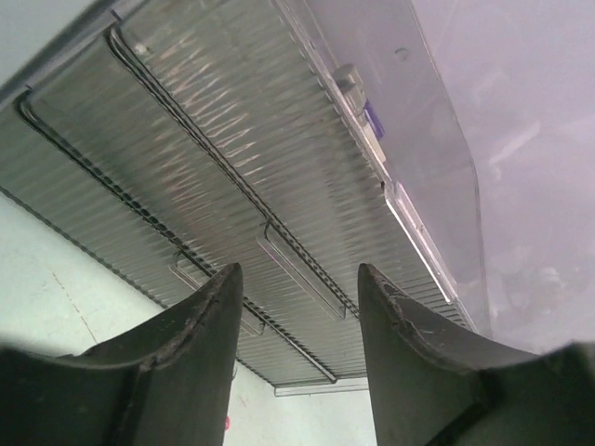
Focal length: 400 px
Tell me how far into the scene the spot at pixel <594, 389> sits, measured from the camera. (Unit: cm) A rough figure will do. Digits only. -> 3
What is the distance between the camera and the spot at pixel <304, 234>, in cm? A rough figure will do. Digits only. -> 17
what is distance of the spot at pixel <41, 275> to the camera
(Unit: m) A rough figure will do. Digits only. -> 0.19
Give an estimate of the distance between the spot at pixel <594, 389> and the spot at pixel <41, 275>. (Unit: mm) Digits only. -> 210
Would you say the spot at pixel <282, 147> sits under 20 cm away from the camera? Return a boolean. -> true
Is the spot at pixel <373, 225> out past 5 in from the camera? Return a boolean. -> true
